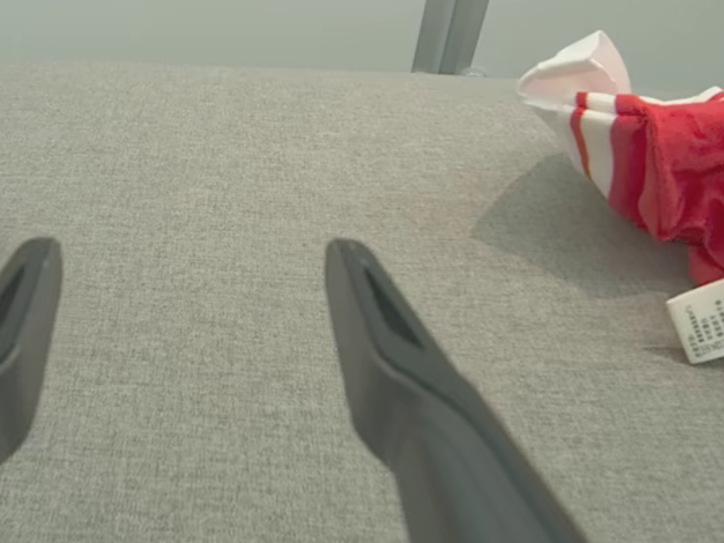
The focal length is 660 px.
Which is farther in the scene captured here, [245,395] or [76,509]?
[245,395]

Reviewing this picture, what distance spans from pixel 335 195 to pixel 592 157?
101 mm

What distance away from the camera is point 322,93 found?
1.330 ft

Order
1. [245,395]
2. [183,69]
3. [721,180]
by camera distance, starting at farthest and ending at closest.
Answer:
1. [183,69]
2. [721,180]
3. [245,395]

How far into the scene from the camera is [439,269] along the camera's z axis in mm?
279

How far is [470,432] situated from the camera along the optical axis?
0.078 m

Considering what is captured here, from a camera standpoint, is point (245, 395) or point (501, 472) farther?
point (245, 395)

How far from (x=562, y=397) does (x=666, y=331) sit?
5.7cm

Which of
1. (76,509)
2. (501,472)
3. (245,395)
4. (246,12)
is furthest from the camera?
(246,12)

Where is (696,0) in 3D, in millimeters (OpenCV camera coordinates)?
(350, -291, 794)

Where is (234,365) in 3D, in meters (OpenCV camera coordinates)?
(-0.042, 0.032, 0.224)

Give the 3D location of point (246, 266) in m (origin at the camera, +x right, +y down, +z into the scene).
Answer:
(-0.044, -0.002, 0.261)

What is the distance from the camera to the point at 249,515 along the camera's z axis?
188 mm

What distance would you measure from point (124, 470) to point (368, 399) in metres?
0.129

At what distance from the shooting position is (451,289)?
271mm

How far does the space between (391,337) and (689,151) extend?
0.645 feet

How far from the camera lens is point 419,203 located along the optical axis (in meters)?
0.312

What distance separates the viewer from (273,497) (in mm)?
193

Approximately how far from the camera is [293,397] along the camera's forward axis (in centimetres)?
21.9

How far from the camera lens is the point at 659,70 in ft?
2.754

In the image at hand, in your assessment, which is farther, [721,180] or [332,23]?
[332,23]

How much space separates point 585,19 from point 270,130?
55.9 cm

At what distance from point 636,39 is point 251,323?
2.359ft
